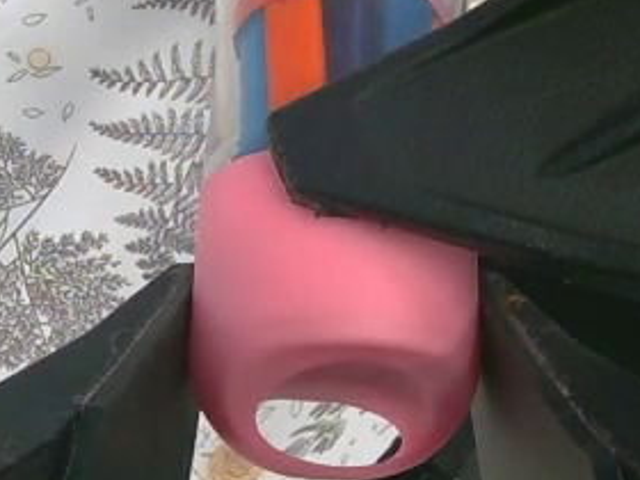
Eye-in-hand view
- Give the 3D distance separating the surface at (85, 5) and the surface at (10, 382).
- approximately 25cm
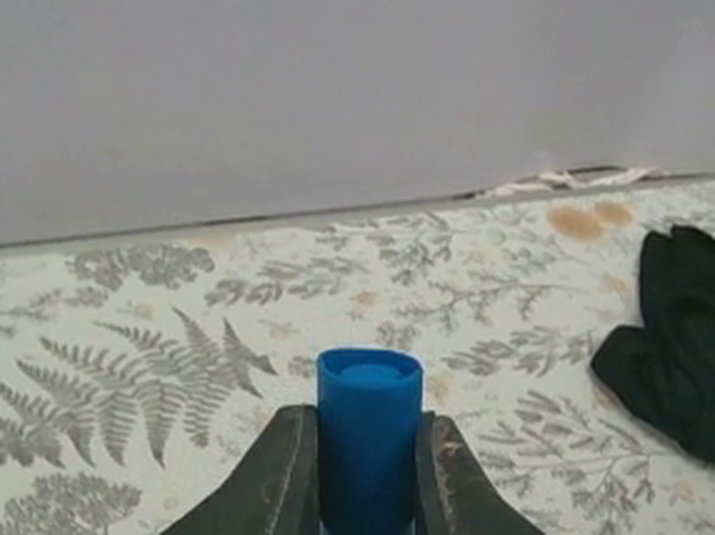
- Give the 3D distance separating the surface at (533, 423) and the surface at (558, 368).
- approximately 5cm
